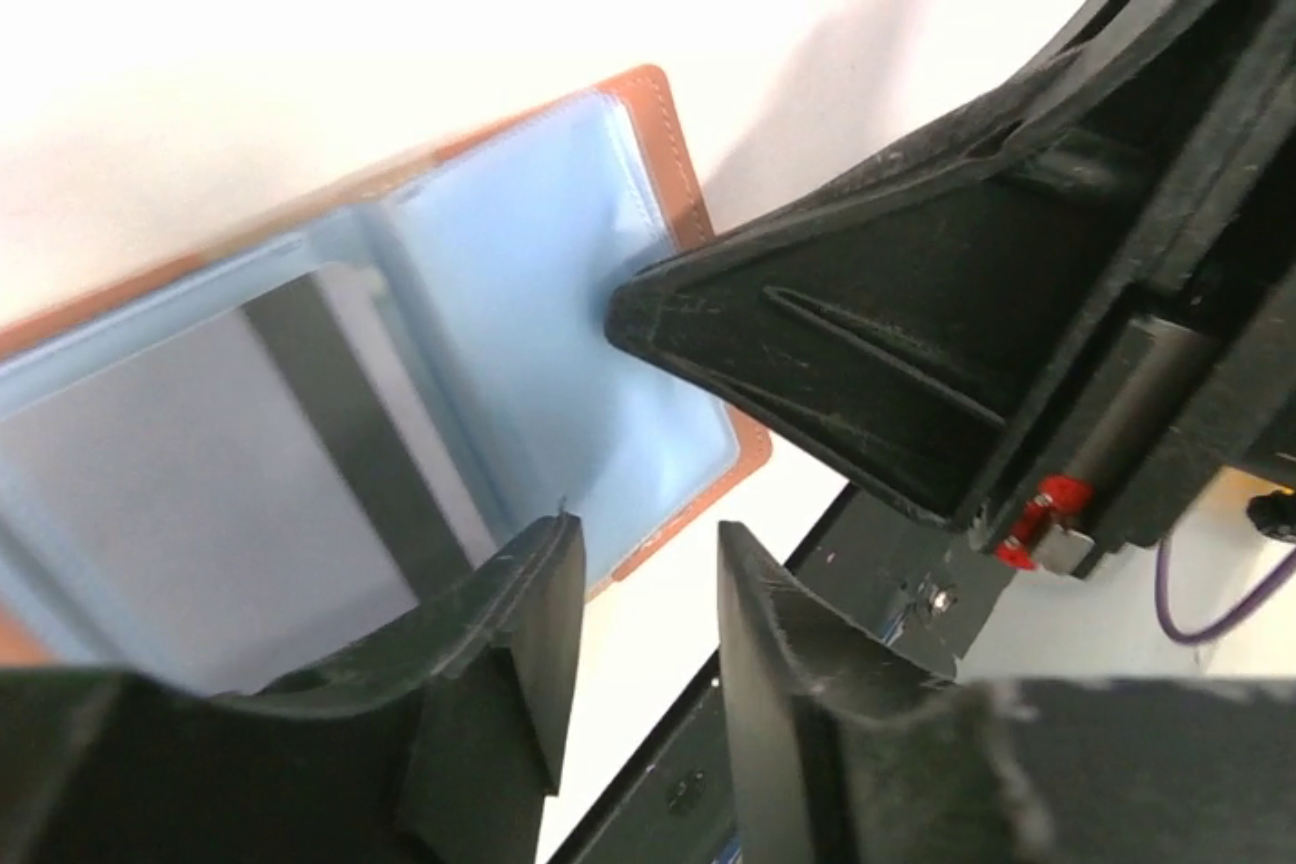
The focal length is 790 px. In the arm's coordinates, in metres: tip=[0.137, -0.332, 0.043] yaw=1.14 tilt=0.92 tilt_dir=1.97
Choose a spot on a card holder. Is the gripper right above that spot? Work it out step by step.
Card holder: pixel (149, 521)
Going straight down, the gripper lands at: (554, 491)
Gap right in the picture ≈ -0.074 m
Gap up in the picture ≈ 0.010 m (measured parallel to the ground, though from here the point appears below the landing spot)
Picture right, in the arm's axes = (cos(yaw), sin(yaw)) = (cos(1.14), sin(1.14)) = (0.418, 0.909)
Picture up, in the arm's axes = (-sin(yaw), cos(yaw)) = (-0.909, 0.418)
Move = gap right · picture right + gap up · picture up = -0.074 · (0.418, 0.909) + 0.010 · (-0.909, 0.418) = (-0.040, -0.063) m
Goal = tip + move = (0.137, -0.332) + (-0.040, -0.063) = (0.097, -0.395) m
Length of the move = √((-0.040)² + (-0.063)²) = 0.075 m
Lined up (within 0.02 m)? 0.075 ≥ 0.02, so no
